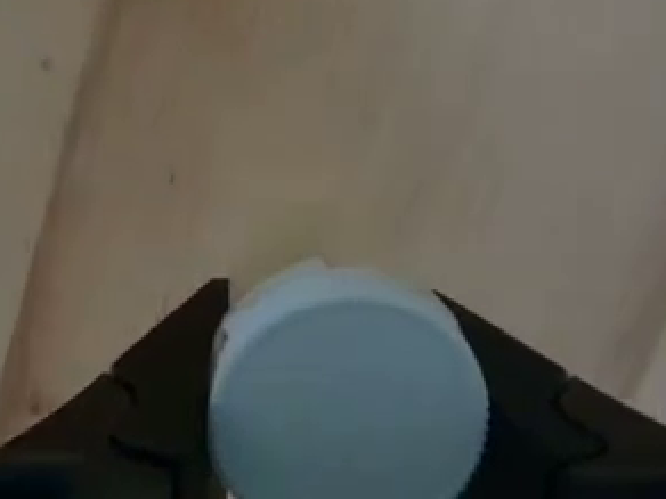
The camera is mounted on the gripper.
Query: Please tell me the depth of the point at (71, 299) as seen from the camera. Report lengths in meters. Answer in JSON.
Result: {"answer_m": 0.161}
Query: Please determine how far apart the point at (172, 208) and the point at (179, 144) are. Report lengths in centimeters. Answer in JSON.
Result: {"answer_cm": 1.4}
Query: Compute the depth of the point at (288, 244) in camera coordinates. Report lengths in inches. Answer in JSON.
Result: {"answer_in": 6.4}
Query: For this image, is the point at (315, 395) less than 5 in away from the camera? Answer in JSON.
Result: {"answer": true}
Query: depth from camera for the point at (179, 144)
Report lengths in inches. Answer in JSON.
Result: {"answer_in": 6.0}
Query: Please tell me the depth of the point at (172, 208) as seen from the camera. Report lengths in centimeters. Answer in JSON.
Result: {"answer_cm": 15.8}
